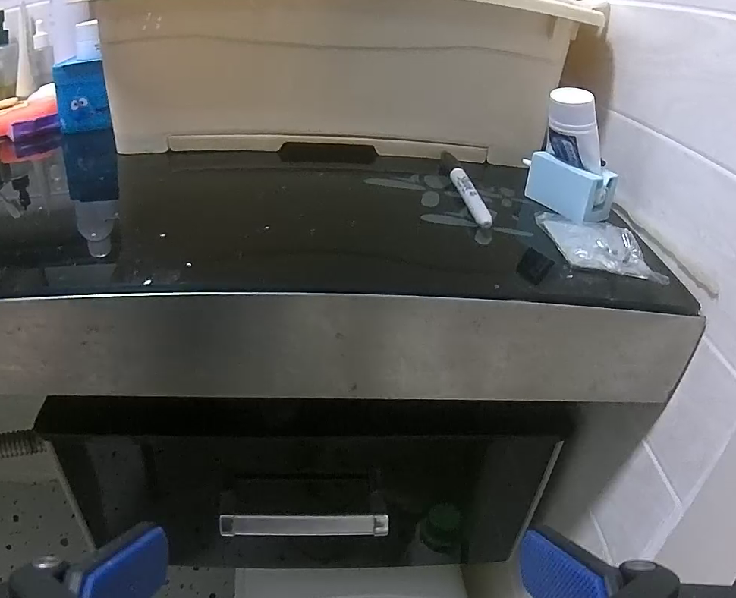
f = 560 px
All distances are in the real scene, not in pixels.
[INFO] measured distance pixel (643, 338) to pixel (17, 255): 15.5 inches
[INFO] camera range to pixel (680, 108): 13.6 inches
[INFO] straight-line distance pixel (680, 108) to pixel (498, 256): 7.3 inches
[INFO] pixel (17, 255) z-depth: 12.1 inches
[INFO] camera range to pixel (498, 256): 13.3 inches
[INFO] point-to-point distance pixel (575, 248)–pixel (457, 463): 8.8 inches
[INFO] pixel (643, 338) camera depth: 12.6 inches
